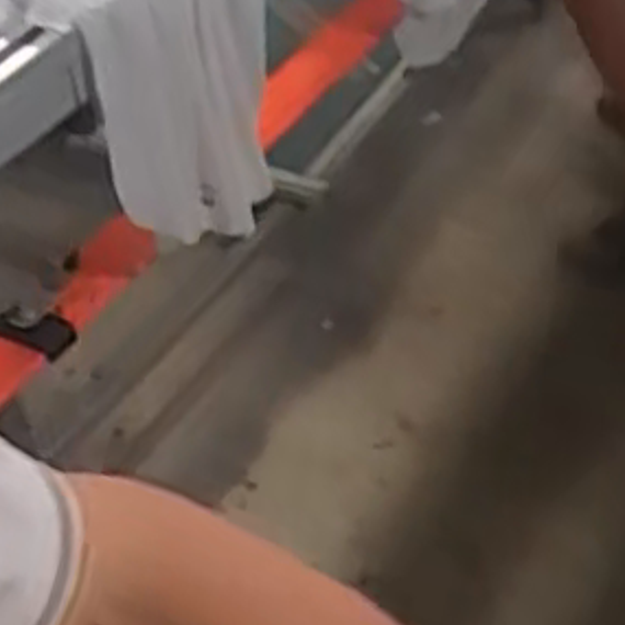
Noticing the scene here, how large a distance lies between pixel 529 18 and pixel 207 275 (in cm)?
112.3

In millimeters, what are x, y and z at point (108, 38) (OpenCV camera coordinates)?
(-176, -236, 1151)

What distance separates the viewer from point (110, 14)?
115.4 cm

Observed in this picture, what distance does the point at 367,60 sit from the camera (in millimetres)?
2502

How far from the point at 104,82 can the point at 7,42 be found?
8.7 centimetres

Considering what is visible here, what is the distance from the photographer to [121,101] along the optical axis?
117.8cm

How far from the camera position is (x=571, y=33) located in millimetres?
2269

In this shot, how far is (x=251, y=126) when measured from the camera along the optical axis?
131.4 centimetres

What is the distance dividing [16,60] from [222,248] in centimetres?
33.1

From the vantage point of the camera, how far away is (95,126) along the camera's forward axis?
1.197 m

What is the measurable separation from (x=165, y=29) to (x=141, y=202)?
0.517 ft

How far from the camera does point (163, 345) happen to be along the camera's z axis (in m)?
1.476

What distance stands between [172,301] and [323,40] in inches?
49.92

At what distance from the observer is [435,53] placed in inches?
79.83

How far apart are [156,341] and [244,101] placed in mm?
316

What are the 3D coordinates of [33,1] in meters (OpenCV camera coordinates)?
(-0.249, -0.279, 1.196)

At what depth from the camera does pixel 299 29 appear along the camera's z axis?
263.6 centimetres

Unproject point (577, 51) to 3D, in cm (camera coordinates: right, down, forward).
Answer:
(46.0, -45.2, 230.1)
